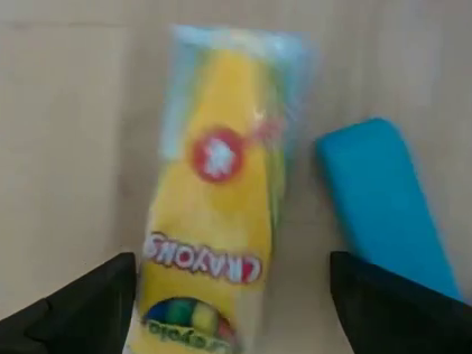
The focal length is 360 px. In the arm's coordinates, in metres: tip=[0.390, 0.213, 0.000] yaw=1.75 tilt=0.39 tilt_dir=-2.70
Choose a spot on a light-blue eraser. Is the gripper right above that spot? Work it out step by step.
Light-blue eraser: pixel (362, 152)
Spot straight below the gripper: (230, 263)
Offset right in the image ≈ 0.033 m
Offset up in the image ≈ 0.030 m
Image right, in the arm's axes = (cos(yaw), sin(yaw)) = (cos(1.75), sin(1.75)) = (-0.178, 0.984)
Image up, in the arm's axes = (-sin(yaw), cos(yaw)) = (-0.984, -0.178)
Move = offset right × image right + offset up × image up = 0.033 × (-0.178, 0.984) + 0.030 × (-0.984, -0.178) = (-0.035, 0.027) m
Goal = tip + move = (0.390, 0.213) + (-0.035, 0.027) = (0.355, 0.240) m
Distance to move = √((-0.035)² + 0.027²) = 0.044 m
Lined up (within 0.02 m)? 0.044 ≥ 0.02, so no
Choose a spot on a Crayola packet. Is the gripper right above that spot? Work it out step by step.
Crayola packet: pixel (240, 68)
Spot straight below the gripper: (230, 263)
Offset right in the image ≈ 0.003 m
Offset up in the image ≈ 0.051 m
Image right, in the arm's axes = (cos(yaw), sin(yaw)) = (cos(1.75), sin(1.75)) = (-0.178, 0.984)
Image up, in the arm's axes = (-sin(yaw), cos(yaw)) = (-0.984, -0.178)
Move = offset right × image right + offset up × image up = 0.003 × (-0.178, 0.984) + 0.051 × (-0.984, -0.178) = (-0.051, -0.006) m
Goal = tip + move = (0.390, 0.213) + (-0.051, -0.006) = (0.339, 0.207) m
Distance to move = √((-0.051)² + (-0.006)²) = 0.051 m
Lined up (within 0.02 m)? 0.051 ≥ 0.02, so no
